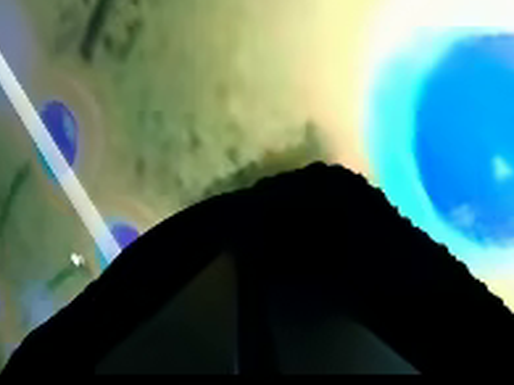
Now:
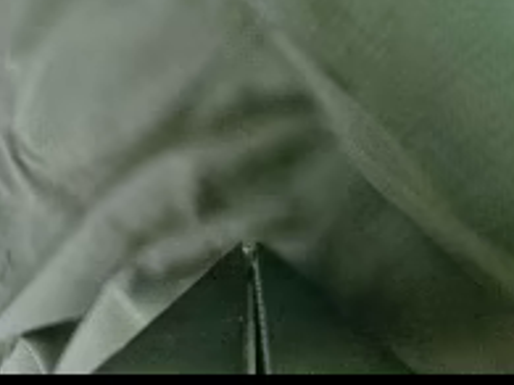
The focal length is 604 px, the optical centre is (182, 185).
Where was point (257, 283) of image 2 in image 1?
on the gripper
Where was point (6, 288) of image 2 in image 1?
out of view
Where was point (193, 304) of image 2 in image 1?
on the gripper
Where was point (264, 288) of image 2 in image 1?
on the gripper
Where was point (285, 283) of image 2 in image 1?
on the gripper
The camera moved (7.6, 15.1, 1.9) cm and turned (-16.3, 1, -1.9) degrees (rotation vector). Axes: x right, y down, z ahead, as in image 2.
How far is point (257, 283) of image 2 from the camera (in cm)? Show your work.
Match in image 1: it moves with the camera, so can't triangulate
Depth by eye ≈ 14.6 cm
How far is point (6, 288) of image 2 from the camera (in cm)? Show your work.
Match in image 1: out of view, so can't triangulate
Depth by eye ≈ 36.9 cm
